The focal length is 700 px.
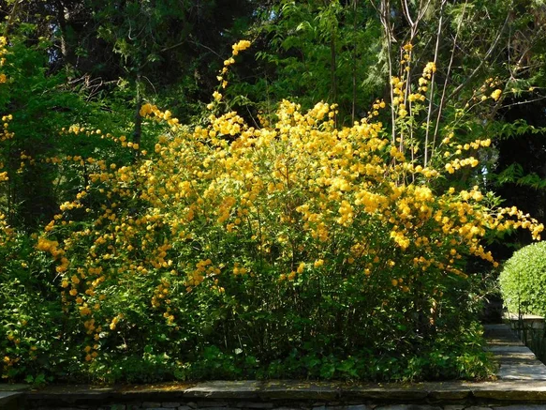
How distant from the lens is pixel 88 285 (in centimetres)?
486

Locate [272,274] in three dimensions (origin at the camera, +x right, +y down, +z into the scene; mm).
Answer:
(-6, 447, 4527)

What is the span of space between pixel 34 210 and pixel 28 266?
2473 mm

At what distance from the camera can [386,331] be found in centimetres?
462

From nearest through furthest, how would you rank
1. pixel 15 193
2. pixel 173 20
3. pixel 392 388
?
pixel 392 388
pixel 15 193
pixel 173 20

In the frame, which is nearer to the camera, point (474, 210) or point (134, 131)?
point (474, 210)

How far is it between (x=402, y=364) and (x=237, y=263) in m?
1.21

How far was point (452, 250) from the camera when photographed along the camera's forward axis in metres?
4.37

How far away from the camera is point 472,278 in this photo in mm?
5206

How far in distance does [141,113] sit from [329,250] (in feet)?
4.84

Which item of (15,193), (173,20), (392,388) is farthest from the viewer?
(173,20)

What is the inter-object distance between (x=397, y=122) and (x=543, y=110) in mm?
7831

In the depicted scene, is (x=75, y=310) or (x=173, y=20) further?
(x=173, y=20)

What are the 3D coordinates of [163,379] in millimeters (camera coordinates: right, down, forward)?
(-694, 1103, 4448)

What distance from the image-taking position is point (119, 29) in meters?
10.6

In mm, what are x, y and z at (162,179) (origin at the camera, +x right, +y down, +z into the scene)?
(-741, -170, 4710)

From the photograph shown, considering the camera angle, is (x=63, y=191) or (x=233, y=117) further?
(x=63, y=191)

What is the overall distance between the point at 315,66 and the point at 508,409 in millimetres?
4639

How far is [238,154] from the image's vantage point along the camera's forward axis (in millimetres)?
4669

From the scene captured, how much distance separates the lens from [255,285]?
4.54 meters

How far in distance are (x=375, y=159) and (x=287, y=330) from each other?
48.9 inches

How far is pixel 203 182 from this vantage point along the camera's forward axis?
4767 mm

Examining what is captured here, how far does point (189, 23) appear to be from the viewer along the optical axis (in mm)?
10856
